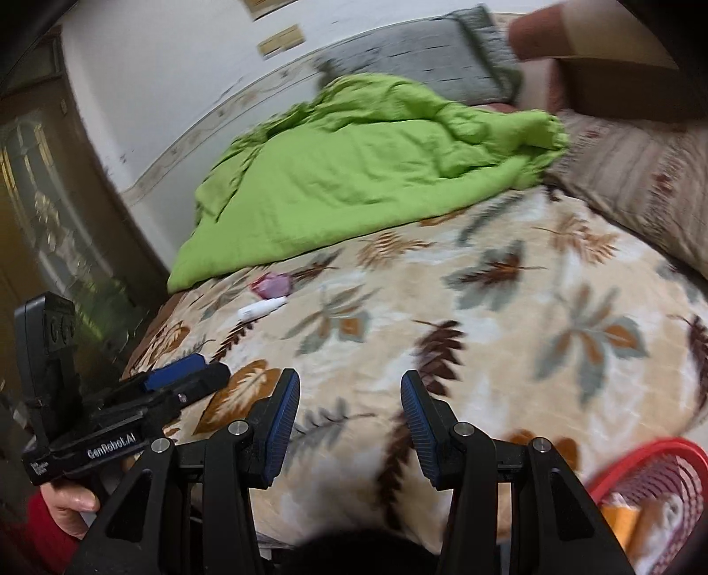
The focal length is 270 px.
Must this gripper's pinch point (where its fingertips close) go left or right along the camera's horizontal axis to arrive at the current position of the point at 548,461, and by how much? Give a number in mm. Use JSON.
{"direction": "right", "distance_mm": 60}

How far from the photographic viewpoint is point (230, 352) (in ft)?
1.49

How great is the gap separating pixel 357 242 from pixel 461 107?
462 mm

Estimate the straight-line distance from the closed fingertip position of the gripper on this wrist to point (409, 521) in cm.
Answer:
15.8

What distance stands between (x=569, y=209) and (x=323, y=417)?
53.0 centimetres

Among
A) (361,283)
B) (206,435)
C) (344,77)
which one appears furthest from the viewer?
(344,77)

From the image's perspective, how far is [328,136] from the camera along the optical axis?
70.4 cm

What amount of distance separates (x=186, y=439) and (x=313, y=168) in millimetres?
688

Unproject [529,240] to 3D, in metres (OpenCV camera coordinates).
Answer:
(0.289, -0.105, 0.359)

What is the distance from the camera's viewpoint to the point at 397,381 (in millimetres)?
278

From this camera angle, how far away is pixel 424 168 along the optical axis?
0.60 m

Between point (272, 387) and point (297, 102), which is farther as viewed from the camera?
point (297, 102)

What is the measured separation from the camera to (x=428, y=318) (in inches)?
13.13

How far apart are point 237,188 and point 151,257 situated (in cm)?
76.7

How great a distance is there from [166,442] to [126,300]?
1.30 metres

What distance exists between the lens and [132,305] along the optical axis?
3.182 ft

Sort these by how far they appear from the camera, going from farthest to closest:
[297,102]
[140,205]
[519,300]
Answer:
[140,205] > [297,102] > [519,300]

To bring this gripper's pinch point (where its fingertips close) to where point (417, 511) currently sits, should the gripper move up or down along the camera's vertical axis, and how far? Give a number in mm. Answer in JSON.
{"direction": "down", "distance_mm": 136}

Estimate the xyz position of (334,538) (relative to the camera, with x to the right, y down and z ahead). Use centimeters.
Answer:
(-1.3, 21.0, 17.9)

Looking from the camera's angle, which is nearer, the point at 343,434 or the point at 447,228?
the point at 343,434

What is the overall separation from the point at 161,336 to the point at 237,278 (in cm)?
28.5

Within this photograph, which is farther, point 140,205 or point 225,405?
point 140,205

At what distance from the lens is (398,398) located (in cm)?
26.2

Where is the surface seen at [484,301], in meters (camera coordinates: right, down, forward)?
(0.170, -0.006, 0.314)

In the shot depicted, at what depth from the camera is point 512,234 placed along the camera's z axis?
389 millimetres

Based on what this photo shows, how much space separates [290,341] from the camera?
0.41 meters

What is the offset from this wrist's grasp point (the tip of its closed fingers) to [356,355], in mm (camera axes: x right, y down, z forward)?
(8, 25, 205)
